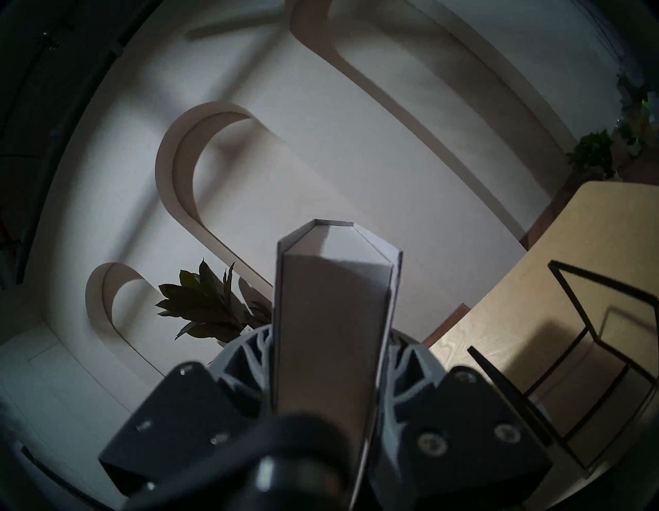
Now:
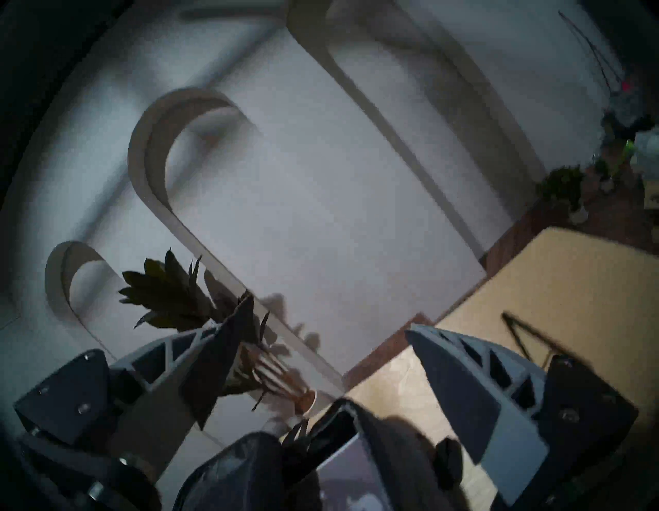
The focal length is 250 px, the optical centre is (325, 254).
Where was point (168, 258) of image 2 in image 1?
[202, 269]
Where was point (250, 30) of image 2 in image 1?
[255, 40]
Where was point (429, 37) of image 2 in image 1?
[434, 20]
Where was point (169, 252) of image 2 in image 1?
[203, 262]
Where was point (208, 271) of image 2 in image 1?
[242, 278]
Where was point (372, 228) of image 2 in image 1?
[401, 219]
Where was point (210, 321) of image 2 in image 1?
[247, 327]
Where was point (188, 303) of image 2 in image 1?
[224, 311]
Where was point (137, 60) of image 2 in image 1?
[151, 83]
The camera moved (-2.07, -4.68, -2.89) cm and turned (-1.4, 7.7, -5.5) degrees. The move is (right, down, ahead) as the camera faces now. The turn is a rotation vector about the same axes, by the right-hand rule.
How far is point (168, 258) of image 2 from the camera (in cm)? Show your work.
Match in image 1: (202, 269)
Lens distortion: too large to triangulate
Depth by eye ≈ 123.4 cm
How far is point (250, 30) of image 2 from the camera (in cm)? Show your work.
Match in image 1: (255, 40)
Lens distortion: too large to triangulate
Depth by eye ≈ 122.0 cm
